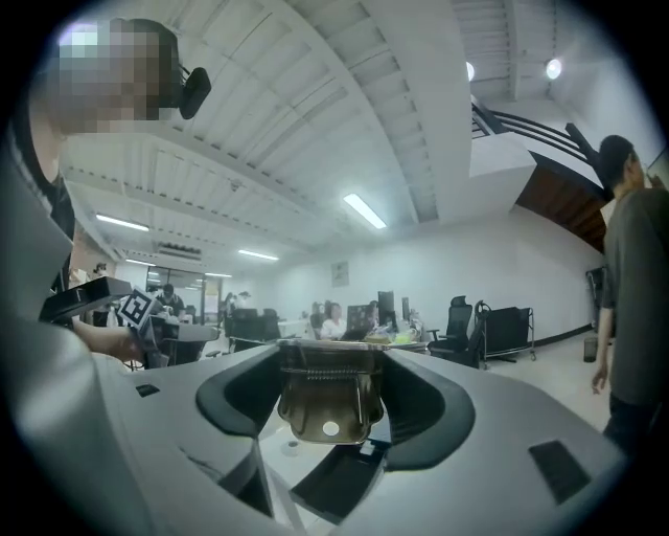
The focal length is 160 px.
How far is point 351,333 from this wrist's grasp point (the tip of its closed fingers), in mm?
1763

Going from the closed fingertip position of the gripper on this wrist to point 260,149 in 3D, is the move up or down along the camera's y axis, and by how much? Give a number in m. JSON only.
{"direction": "up", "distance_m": 1.748}

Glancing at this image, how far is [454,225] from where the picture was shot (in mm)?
3275

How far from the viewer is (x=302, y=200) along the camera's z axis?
3.015 meters

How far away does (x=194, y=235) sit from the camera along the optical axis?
391.6cm

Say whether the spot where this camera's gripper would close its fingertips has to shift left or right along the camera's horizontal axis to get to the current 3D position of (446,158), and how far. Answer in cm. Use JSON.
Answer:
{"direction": "right", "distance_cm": 159.3}

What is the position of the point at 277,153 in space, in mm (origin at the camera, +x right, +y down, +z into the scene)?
(-815, -1671, 1942)

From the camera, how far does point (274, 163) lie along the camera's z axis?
6.981 feet

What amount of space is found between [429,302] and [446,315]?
1.674ft

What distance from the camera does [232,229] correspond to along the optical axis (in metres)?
3.787

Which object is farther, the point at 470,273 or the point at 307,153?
the point at 470,273

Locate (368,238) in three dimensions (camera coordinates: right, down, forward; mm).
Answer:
(1005, -835, 4379)

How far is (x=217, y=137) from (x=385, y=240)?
410.9cm

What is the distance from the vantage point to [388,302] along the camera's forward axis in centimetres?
209.6

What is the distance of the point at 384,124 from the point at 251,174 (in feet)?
6.750

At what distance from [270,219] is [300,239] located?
4.645ft

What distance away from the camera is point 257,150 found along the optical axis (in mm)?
1833

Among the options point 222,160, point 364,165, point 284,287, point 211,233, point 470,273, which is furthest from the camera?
point 284,287

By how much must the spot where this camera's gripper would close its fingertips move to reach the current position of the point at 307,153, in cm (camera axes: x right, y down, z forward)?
(-36.6, -173.1, 190.0)

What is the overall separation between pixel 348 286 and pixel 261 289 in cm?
378.1

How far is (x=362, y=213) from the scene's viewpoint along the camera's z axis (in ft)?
8.866

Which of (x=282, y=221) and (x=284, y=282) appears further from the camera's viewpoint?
(x=284, y=282)

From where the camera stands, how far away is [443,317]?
3035 millimetres

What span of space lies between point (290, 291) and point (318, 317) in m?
3.011

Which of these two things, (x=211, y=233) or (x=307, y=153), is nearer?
(x=307, y=153)

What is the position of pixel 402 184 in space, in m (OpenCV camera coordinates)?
(1.195, -1.417, 2.388)

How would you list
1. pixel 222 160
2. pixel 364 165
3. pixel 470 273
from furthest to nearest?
1. pixel 470 273
2. pixel 364 165
3. pixel 222 160
